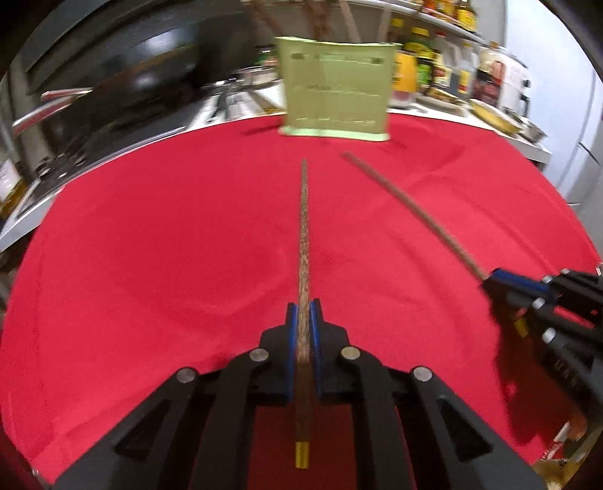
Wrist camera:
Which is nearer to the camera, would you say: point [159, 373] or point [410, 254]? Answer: point [159, 373]
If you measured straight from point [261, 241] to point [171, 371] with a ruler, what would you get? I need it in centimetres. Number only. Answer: 10.9
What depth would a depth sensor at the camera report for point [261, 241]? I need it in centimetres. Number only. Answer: 16.7
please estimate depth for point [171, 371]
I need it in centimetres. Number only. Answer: 11.0
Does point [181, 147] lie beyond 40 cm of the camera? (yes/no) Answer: no
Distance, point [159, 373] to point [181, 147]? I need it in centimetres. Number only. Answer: 29.1
